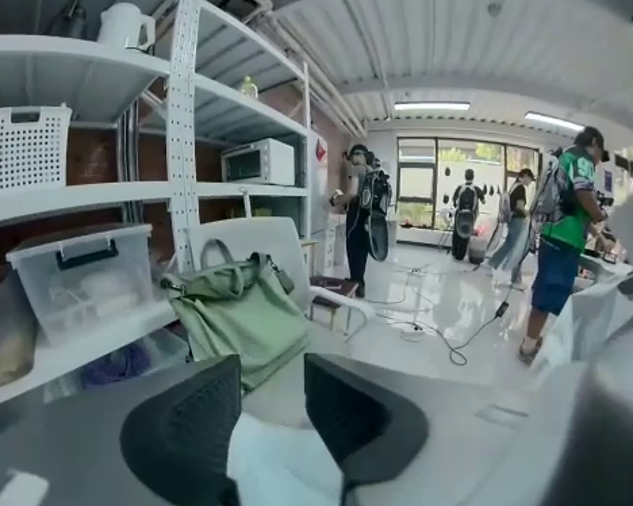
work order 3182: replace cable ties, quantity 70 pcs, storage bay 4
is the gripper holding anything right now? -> it doesn't look like it's gripping anything.
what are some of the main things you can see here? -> shelves, a green bag, a chair, bins, cables, people with backpacks
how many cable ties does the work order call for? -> 70 pcs
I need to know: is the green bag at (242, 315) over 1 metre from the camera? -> No
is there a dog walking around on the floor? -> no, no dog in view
